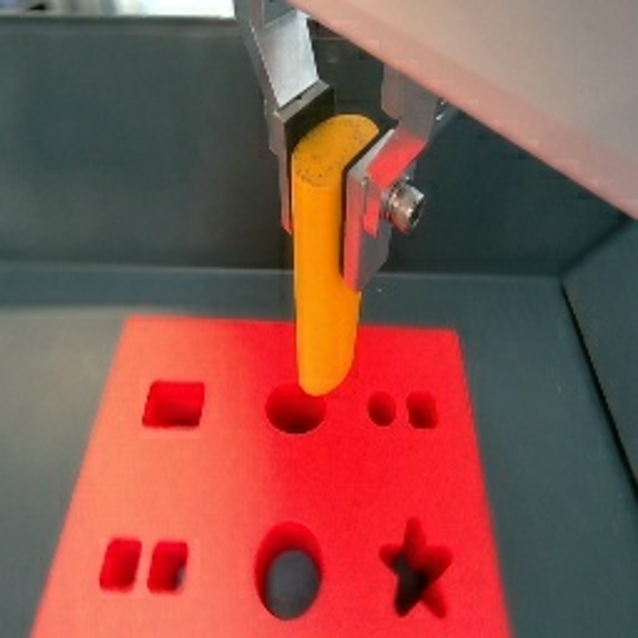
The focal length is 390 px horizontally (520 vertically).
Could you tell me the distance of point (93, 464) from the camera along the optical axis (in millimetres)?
220

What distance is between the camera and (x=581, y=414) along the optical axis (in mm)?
293

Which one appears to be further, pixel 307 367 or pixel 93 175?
pixel 93 175

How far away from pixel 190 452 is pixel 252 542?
0.176ft

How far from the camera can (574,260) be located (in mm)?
340

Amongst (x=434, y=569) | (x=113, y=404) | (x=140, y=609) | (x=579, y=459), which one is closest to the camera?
(x=140, y=609)

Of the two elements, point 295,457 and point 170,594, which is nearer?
point 170,594

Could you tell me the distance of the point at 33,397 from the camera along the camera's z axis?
0.29 meters

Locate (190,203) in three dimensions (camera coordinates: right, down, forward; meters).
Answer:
(-0.101, -0.072, 0.322)

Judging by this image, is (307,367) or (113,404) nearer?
(307,367)

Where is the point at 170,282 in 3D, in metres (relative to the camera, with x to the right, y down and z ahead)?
(-0.125, -0.024, 0.345)

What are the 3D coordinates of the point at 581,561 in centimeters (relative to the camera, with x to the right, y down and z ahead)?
(17.3, 11.7, 24.7)

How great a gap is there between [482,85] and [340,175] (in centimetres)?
6.1

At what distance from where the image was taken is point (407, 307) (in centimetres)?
33.5

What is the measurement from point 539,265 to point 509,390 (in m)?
0.10

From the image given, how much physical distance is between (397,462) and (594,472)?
0.16 m

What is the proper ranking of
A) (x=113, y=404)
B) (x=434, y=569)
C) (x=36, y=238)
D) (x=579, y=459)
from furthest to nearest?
1. (x=36, y=238)
2. (x=579, y=459)
3. (x=113, y=404)
4. (x=434, y=569)

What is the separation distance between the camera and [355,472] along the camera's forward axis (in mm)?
221

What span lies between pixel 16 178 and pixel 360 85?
278 mm

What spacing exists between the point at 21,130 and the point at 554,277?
45.2cm

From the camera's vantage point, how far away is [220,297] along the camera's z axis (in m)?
0.34

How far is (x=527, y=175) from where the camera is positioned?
11.93 inches

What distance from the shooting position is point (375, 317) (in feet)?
1.08
